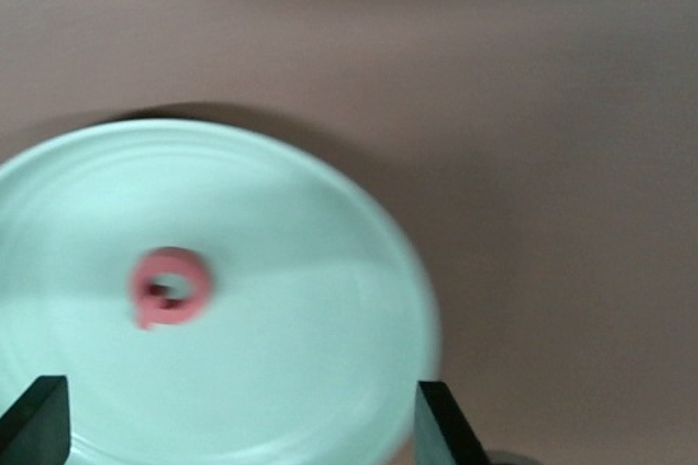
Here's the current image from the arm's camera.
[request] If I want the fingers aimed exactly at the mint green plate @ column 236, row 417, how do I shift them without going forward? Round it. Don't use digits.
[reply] Left: one centimetre; down: five centimetres
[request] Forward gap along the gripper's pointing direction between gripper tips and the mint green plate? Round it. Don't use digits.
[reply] Ten centimetres
